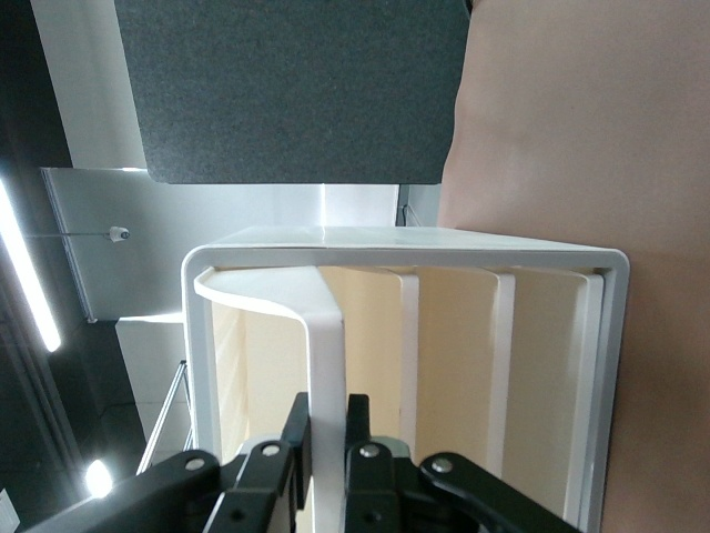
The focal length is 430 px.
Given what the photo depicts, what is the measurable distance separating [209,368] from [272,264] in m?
0.07

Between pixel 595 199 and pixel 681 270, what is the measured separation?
0.312 ft

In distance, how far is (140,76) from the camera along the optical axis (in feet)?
7.73

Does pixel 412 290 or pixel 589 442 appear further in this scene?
pixel 589 442

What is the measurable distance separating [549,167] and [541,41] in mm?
122

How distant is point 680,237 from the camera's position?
0.25 meters

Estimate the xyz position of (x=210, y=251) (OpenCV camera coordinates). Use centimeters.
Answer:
(-7.7, -1.0, 22.2)

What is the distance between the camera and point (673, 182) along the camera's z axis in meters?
0.25

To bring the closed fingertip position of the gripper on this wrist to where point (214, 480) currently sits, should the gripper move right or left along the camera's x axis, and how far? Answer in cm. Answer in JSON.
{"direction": "left", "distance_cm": 2.6}

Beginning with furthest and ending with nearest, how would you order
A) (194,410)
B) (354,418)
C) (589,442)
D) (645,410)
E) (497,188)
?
1. (497,188)
2. (589,442)
3. (645,410)
4. (194,410)
5. (354,418)

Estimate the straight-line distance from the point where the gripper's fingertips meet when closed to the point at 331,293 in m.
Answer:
0.05

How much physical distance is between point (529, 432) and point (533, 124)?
11.14 inches

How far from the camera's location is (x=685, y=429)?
247 millimetres

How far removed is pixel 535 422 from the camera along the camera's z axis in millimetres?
321

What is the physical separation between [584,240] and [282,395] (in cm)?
25.9

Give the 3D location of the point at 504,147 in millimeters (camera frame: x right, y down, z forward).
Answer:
(163, -139, 481)

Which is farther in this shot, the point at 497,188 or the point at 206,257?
the point at 497,188

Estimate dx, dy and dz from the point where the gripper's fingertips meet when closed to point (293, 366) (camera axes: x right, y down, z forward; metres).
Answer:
(-0.030, -0.004, 0.100)

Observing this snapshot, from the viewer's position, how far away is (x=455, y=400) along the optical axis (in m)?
0.27

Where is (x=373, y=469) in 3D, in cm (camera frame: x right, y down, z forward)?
(0.4, 5.1, 11.0)

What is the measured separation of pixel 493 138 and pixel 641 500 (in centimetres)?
38.7

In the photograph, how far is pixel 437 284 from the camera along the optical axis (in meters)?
0.28

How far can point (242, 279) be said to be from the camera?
0.20 meters

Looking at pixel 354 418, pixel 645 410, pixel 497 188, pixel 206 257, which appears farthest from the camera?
pixel 497 188

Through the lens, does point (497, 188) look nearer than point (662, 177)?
No

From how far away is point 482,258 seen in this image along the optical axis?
0.27 metres

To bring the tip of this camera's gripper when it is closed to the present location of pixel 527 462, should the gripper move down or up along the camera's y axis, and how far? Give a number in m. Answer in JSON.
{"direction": "down", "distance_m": 0.083}
